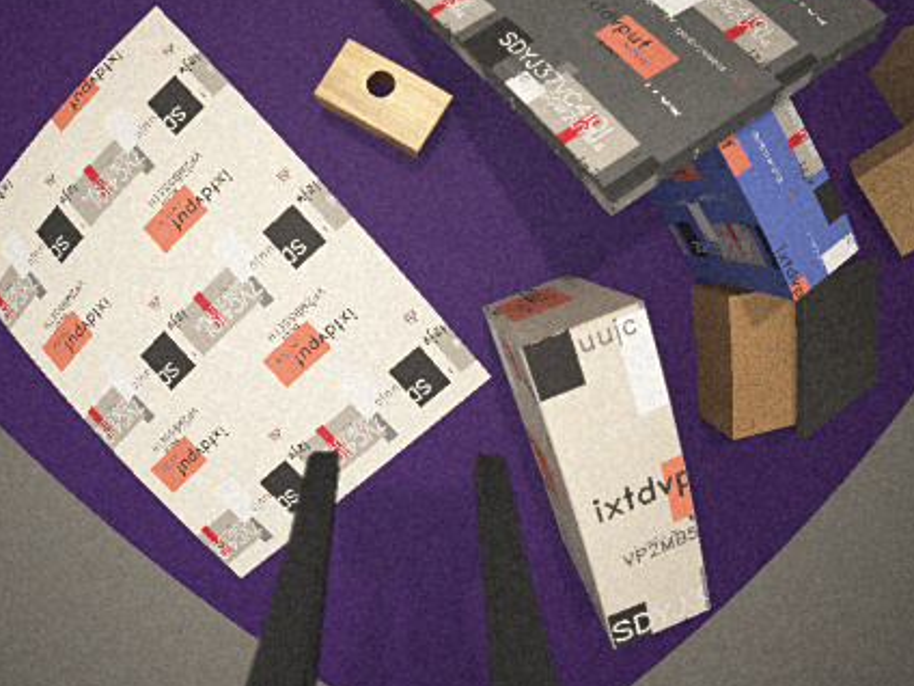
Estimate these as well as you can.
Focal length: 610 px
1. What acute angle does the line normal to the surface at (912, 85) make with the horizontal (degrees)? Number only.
0
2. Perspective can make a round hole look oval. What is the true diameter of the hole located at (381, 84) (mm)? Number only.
14
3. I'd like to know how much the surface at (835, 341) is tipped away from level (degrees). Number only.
26
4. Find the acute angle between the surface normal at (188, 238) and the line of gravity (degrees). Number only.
0
